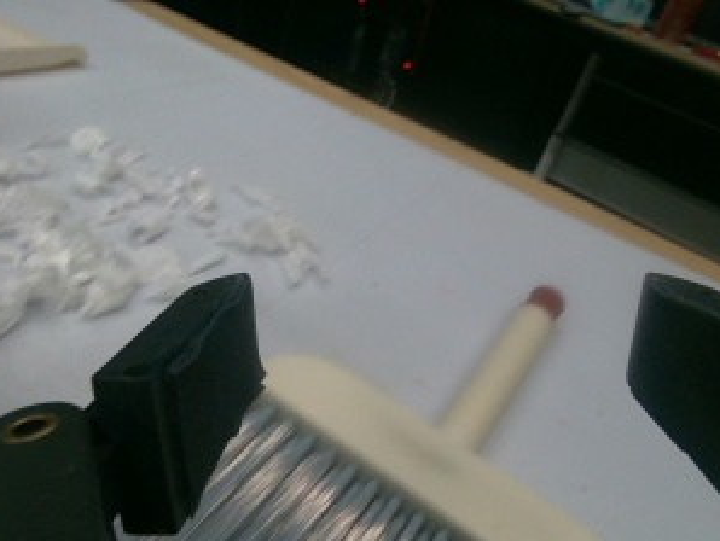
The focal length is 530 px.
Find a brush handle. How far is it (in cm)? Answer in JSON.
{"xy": [479, 404], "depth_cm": 23.7}
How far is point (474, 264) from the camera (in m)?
0.347
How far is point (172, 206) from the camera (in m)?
0.308
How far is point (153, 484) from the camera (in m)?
0.067
